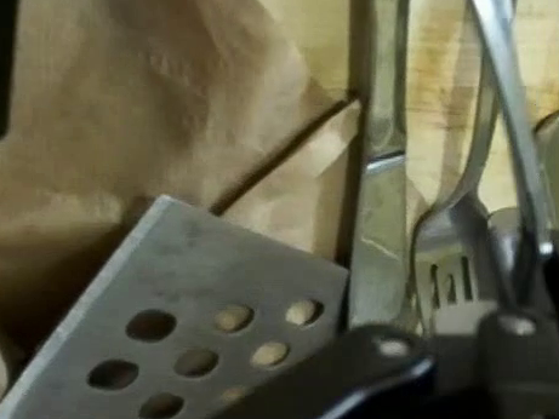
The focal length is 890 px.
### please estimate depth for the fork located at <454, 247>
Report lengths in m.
0.288 m

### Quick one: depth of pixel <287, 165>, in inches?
9.4 in

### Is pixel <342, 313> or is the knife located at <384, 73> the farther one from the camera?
pixel <342, 313>

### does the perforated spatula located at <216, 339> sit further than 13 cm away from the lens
yes

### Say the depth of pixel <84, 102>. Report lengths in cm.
20.9 cm

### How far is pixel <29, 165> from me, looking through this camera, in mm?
212 mm

